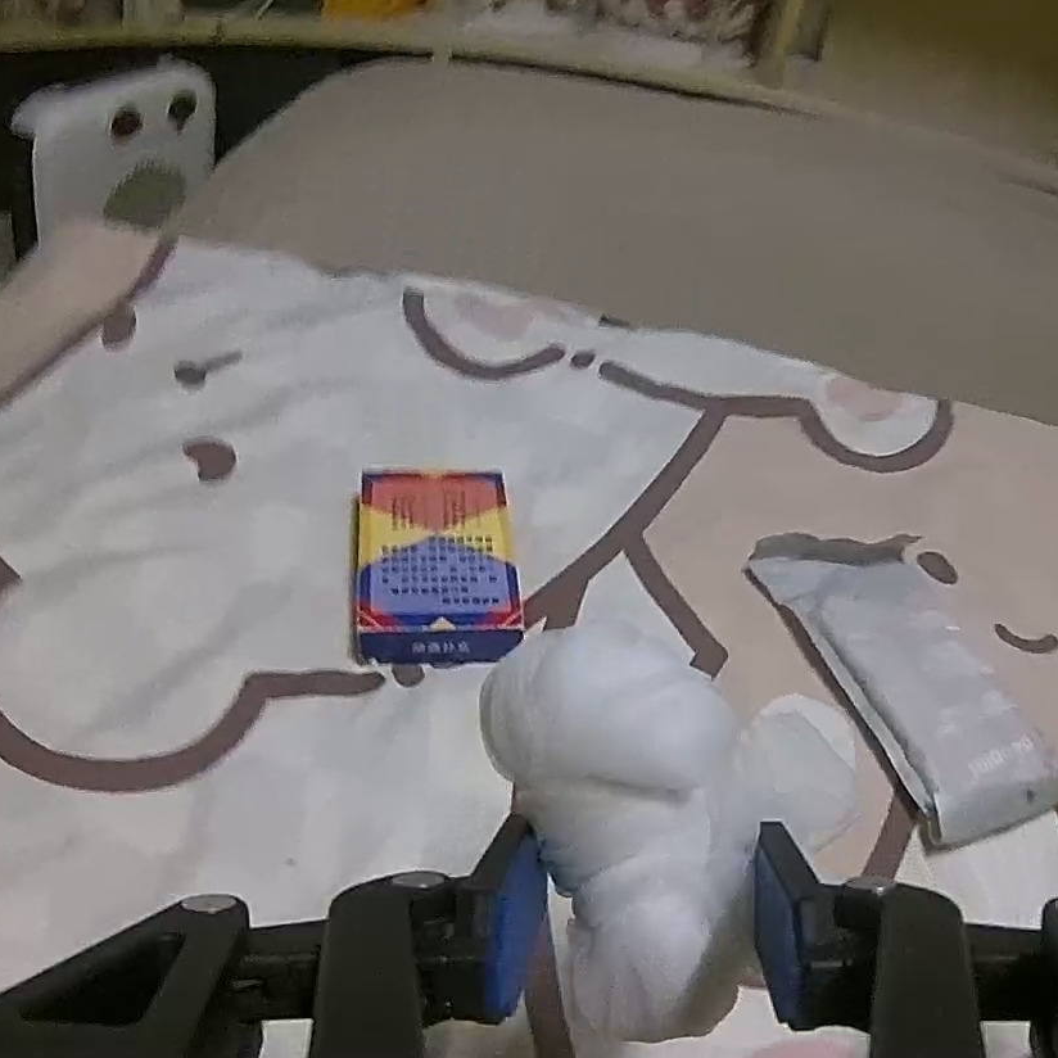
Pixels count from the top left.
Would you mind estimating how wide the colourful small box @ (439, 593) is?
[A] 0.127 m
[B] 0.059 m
[B] 0.059 m
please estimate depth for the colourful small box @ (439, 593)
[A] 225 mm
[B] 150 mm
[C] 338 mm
[C] 338 mm
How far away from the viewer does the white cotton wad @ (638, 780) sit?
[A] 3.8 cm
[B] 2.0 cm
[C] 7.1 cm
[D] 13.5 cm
[D] 13.5 cm
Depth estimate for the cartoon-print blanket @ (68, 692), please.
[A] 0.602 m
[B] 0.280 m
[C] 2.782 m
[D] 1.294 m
[B] 0.280 m
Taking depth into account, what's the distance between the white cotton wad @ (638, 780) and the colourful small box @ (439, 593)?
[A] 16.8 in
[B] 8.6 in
[B] 8.6 in
